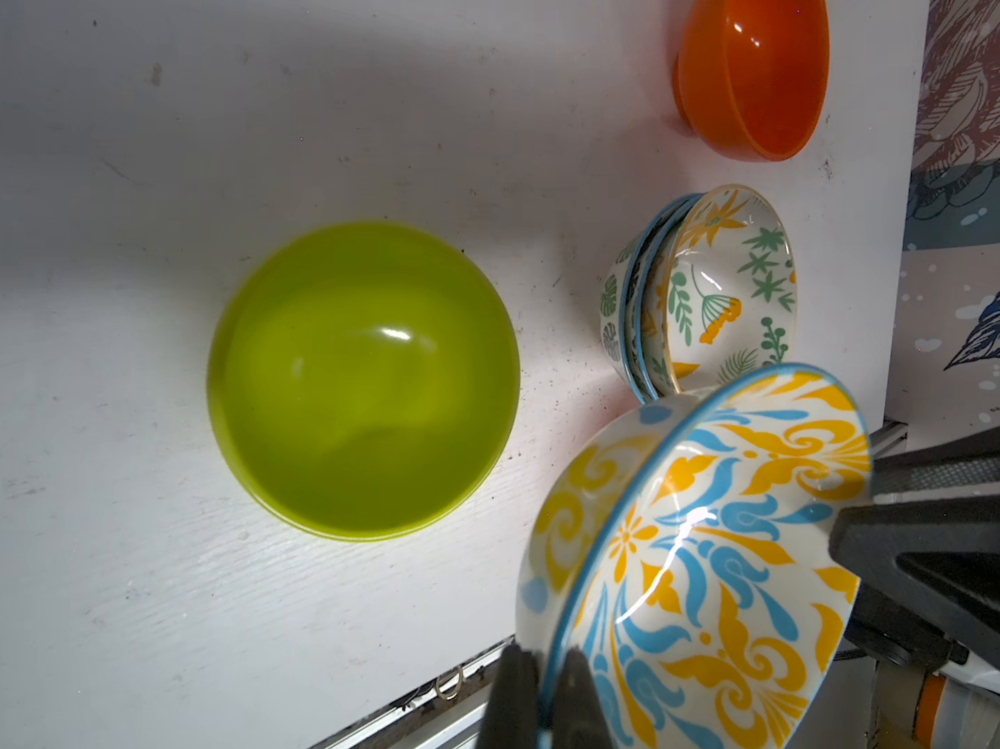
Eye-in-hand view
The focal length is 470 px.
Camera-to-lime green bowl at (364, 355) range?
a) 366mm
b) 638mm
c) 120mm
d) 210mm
d
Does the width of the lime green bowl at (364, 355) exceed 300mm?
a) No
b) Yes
a
